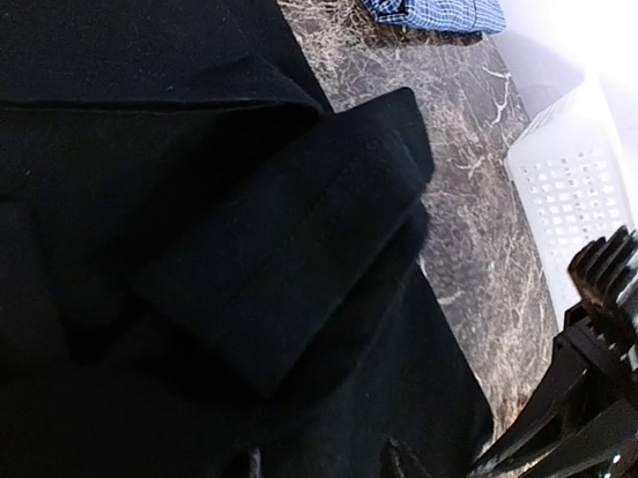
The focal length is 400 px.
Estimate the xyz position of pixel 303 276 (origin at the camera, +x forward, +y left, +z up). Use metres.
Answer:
(0.098, 0.004, -0.009)

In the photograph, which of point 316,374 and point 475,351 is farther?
point 475,351

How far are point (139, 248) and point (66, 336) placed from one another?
3.0 cm

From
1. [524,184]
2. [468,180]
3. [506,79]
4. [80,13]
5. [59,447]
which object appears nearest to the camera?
[59,447]

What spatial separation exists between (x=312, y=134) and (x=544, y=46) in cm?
53.7

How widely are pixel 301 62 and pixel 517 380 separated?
0.276 metres

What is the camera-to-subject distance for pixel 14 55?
0.249 feet

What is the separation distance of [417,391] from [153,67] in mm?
162

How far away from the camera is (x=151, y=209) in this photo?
3.98 inches

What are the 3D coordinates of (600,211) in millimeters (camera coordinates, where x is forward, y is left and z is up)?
(291, -250, 25)

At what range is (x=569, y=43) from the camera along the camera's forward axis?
43.7 centimetres

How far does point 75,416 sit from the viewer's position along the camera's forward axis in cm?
6.7

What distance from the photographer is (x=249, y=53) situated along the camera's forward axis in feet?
0.428

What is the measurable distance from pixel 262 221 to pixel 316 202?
0.052ft

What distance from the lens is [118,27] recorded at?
0.096 metres

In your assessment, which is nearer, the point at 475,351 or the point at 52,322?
the point at 52,322

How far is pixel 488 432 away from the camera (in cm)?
18.7

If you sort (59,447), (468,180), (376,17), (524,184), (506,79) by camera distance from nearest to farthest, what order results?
(59,447) → (376,17) → (468,180) → (524,184) → (506,79)

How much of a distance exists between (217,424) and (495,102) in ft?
1.286

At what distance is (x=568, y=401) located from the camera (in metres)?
0.144

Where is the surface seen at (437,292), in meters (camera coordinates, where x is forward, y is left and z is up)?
(0.215, -0.067, -0.030)

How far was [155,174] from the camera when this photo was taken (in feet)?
0.338

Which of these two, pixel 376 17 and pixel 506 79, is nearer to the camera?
pixel 376 17
